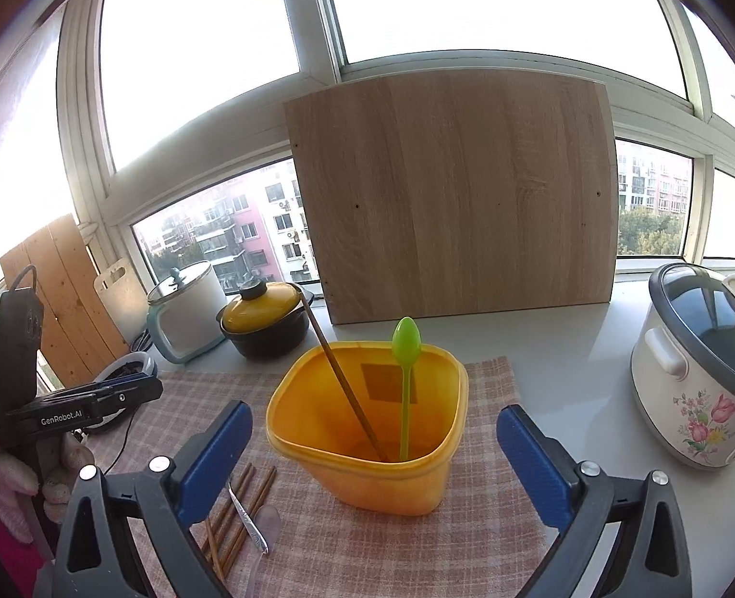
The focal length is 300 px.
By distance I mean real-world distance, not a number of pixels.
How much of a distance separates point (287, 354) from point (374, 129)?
39.7 centimetres

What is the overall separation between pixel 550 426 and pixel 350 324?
379 millimetres

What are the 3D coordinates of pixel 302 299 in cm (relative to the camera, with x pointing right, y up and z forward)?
(-10.7, 0.0, 48.4)

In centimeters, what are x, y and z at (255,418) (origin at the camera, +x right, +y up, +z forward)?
(-16.2, -16.9, 37.7)

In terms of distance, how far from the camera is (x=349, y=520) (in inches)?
9.26

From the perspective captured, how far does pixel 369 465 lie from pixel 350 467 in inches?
0.50

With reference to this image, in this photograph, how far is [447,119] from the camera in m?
0.370

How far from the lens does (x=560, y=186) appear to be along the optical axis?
374 millimetres

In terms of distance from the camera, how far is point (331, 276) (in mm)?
511

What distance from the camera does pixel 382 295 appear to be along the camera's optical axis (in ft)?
1.671

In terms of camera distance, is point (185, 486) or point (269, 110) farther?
point (269, 110)

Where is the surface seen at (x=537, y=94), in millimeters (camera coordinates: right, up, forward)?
(260, 323, 318)

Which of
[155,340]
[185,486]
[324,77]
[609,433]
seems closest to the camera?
[185,486]

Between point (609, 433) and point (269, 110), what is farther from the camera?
point (269, 110)

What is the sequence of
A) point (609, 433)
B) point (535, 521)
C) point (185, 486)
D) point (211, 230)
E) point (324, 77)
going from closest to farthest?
point (185, 486) → point (535, 521) → point (609, 433) → point (324, 77) → point (211, 230)

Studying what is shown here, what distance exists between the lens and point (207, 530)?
221 millimetres

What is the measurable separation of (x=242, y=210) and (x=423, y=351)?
1.820ft

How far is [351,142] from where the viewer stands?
0.409 meters

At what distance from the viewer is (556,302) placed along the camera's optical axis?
45.5 centimetres

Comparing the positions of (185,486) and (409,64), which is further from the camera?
(409,64)

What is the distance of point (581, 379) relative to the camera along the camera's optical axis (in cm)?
31.5

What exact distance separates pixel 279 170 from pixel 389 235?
28.3 cm

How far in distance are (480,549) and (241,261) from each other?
72.2cm
